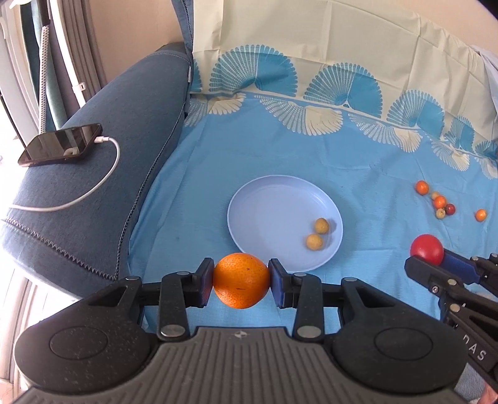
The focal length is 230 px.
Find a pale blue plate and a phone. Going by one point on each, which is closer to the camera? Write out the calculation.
Pale blue plate: pixel (272, 215), depth ≈ 39.1 cm
Phone: pixel (64, 145), depth ≈ 25.0 cm
Compare the depths: 25.0 < 39.1
Closer: phone
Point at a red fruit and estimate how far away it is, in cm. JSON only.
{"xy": [426, 246], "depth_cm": 13.3}
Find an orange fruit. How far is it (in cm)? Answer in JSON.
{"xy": [241, 277], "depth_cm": 12.2}
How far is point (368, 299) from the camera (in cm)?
7.9
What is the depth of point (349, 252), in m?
0.354
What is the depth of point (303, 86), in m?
0.591
